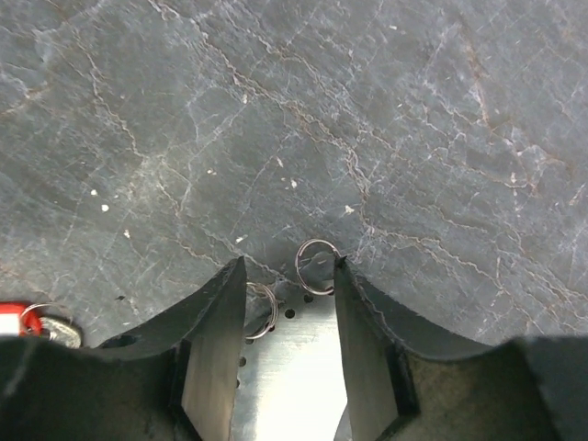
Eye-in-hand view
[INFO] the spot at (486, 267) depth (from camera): 17.9 centimeters
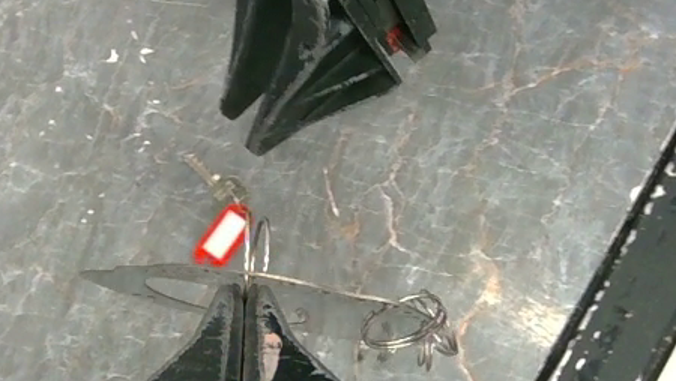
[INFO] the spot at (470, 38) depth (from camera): 45.2 centimeters
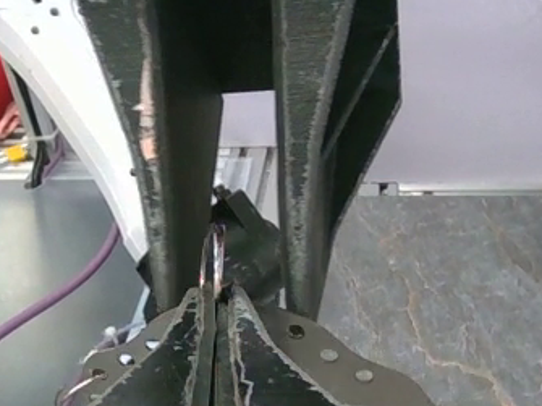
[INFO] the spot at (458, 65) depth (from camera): 67.2 centimeters
